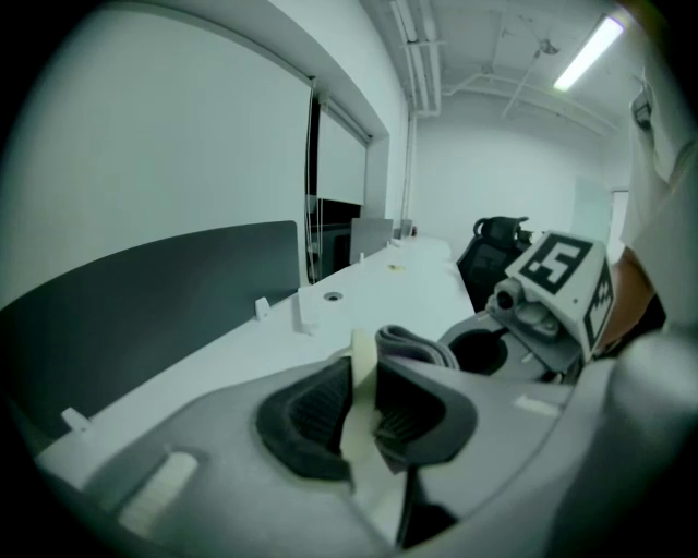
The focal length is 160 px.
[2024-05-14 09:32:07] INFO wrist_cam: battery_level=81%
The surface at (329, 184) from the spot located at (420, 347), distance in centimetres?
about 107.5cm
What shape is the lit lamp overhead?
It is a long, straight, narrow bar.
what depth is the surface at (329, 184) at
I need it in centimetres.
about 94.6cm
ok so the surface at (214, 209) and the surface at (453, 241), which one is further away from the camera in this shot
the surface at (453, 241)
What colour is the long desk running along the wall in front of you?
The desk is white.
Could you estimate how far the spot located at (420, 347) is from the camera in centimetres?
about 10.0cm
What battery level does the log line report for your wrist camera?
The log reports a battery level of 81%.
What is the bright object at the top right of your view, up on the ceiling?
A ceiling light
